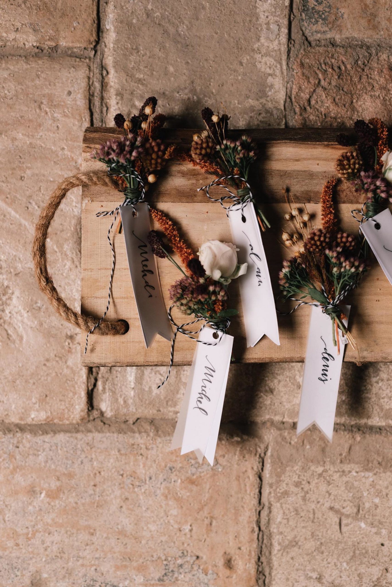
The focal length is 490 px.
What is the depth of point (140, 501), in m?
0.364
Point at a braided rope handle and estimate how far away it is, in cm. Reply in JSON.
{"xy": [42, 255], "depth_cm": 32.1}
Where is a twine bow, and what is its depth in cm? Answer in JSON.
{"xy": [126, 201], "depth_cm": 30.2}
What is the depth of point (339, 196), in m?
0.316
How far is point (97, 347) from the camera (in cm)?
30.9
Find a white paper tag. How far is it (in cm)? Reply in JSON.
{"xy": [144, 273], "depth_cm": 30.5}
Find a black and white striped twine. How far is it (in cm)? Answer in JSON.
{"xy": [191, 335], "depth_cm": 31.2}
